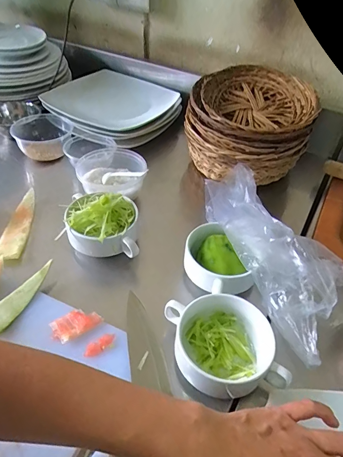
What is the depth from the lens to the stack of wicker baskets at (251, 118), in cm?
65.9
